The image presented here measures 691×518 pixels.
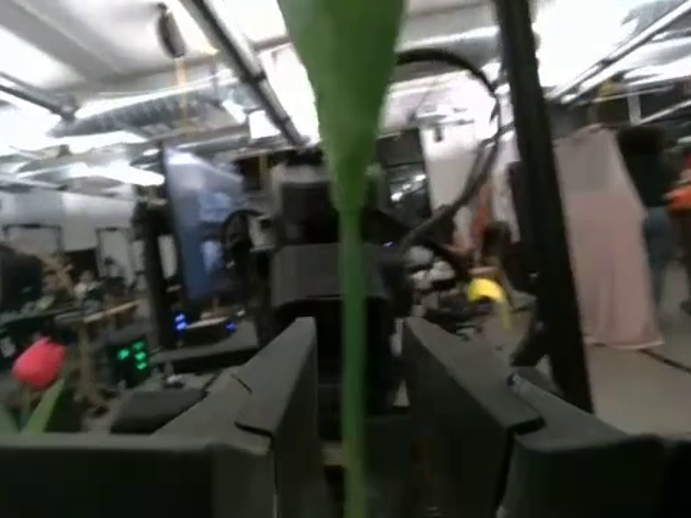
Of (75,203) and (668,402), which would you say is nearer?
(668,402)

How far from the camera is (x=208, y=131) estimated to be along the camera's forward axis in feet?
16.502

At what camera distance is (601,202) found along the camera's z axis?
3.633m

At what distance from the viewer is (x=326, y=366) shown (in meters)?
0.207

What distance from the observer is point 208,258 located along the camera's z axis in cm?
132.2

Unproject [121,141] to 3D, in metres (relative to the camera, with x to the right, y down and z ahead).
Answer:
(-2.443, -1.280, 4.963)

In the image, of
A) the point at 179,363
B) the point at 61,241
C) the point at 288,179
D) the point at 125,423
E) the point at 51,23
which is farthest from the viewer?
the point at 61,241

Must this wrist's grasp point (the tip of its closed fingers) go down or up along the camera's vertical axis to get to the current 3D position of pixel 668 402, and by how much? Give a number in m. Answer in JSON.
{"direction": "down", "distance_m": 0.806}

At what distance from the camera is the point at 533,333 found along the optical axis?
0.586m

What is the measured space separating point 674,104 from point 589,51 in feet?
5.216

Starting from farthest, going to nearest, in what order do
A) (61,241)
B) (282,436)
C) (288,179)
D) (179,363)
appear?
(61,241) → (179,363) → (288,179) → (282,436)

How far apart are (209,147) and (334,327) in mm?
5396

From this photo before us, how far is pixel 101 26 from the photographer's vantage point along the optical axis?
347.0 centimetres

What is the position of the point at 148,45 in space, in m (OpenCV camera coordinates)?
(-1.645, -1.789, 3.818)

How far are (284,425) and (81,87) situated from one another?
16.574ft

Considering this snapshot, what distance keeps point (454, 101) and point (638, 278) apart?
99.67 inches

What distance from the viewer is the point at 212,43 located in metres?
2.481

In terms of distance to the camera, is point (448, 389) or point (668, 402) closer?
point (448, 389)

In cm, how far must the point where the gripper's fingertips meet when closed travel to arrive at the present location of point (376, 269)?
8.0

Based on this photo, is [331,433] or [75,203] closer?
[331,433]

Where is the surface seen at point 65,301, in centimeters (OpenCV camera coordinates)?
(-251.5, 38.1, 404.0)

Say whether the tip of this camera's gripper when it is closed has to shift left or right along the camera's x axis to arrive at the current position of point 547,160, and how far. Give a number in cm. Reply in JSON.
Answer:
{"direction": "right", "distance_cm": 23.3}

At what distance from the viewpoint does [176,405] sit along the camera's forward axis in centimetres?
19.2

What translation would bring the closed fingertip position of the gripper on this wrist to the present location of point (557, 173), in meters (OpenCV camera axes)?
(0.248, -0.122, 0.458)

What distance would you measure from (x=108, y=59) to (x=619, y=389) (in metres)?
4.656

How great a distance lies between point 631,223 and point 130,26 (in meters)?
4.107

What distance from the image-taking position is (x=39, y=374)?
446 mm
